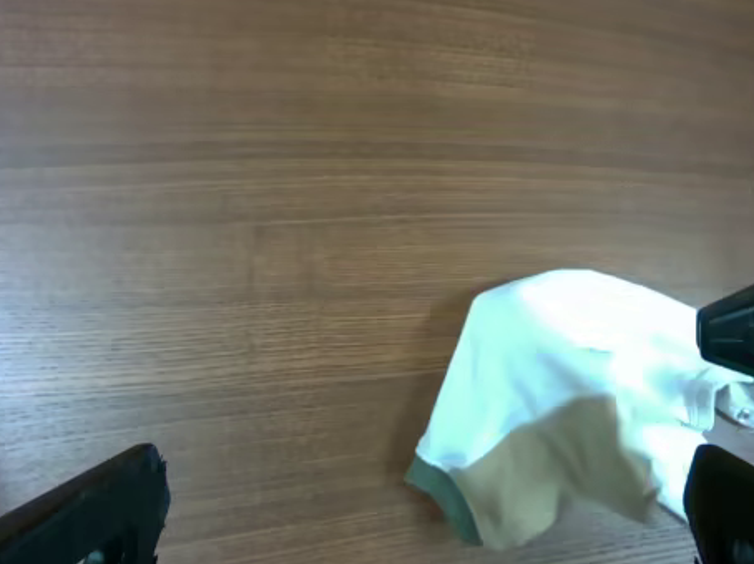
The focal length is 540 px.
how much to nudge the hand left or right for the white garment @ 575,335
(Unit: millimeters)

It comes to 99mm to the right.

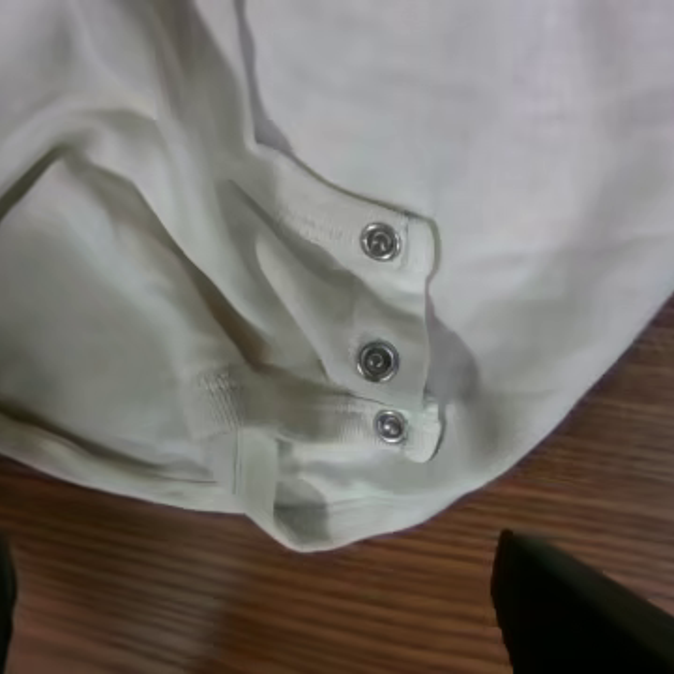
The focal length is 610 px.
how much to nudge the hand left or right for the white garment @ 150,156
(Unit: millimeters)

It comes to 31mm to the left.

